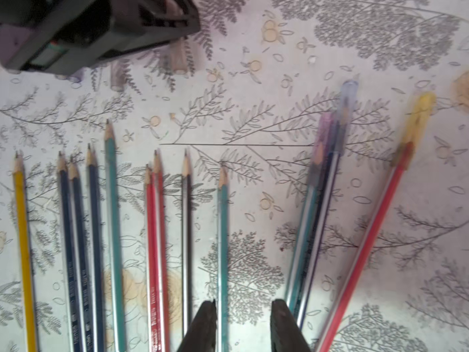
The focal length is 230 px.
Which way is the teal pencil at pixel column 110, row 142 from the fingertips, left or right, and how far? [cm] left 10.7
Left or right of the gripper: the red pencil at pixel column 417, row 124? right
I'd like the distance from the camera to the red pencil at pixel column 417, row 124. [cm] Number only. 14.6
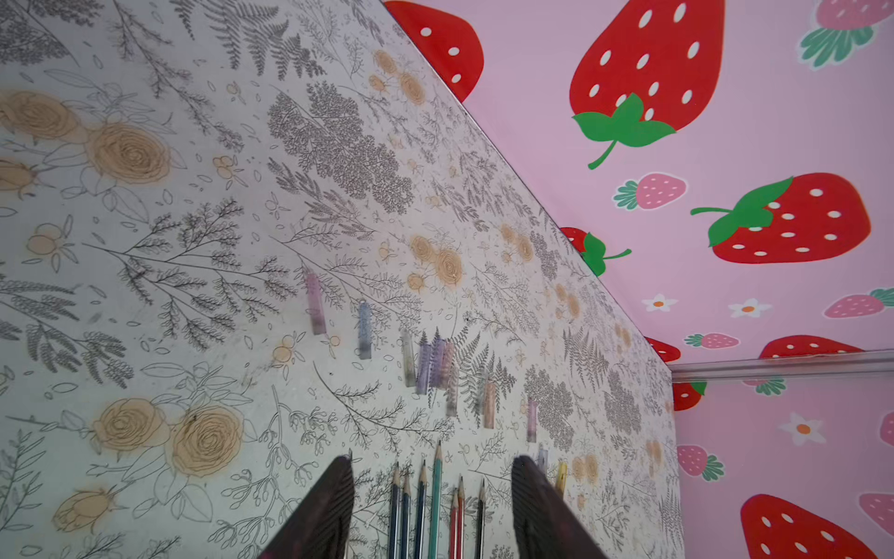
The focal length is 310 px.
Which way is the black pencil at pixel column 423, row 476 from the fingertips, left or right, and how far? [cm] left 1.1
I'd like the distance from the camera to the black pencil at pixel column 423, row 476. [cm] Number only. 28.1
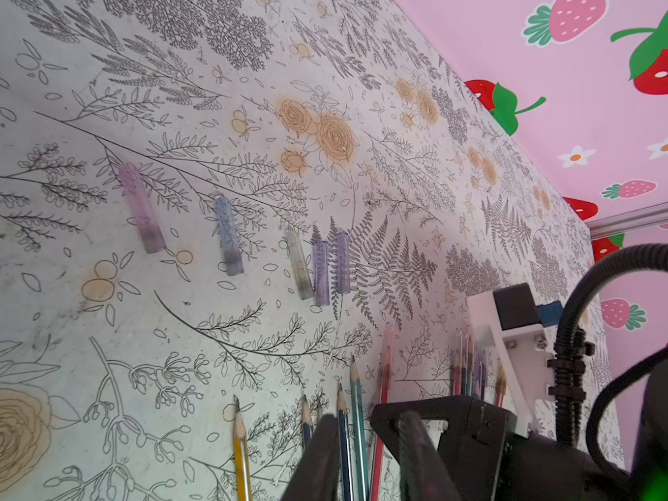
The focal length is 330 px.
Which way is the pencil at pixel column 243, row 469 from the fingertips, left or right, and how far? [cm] left 7.4
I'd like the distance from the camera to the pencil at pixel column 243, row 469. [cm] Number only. 18.6
